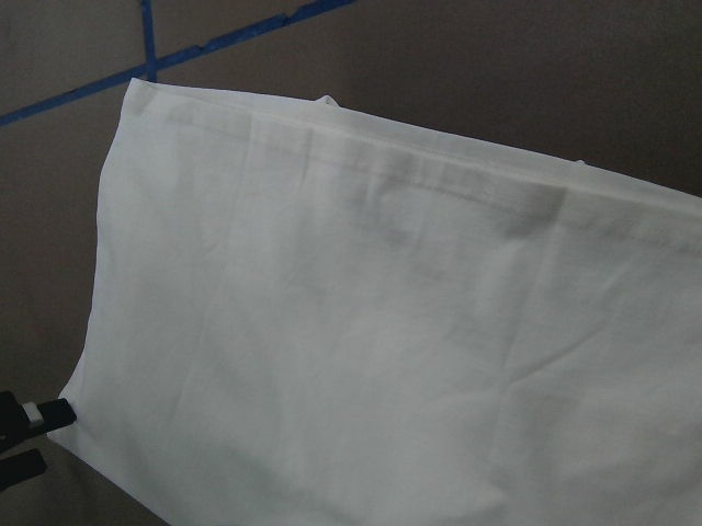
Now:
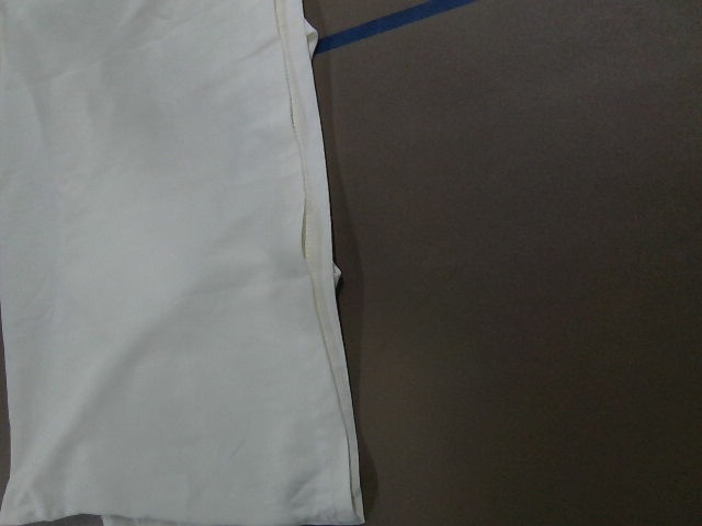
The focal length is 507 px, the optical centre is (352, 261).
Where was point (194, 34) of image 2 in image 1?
out of view
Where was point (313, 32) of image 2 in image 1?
out of view
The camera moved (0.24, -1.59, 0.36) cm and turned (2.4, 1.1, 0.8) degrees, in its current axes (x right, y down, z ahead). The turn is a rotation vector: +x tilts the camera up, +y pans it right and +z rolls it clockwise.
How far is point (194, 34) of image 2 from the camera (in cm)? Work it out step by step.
Match in image 1: out of view, so can't triangulate
Depth ≈ 38.0 cm
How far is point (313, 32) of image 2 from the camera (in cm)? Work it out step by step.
Match in image 1: out of view, so can't triangulate
Depth ≈ 34.5 cm
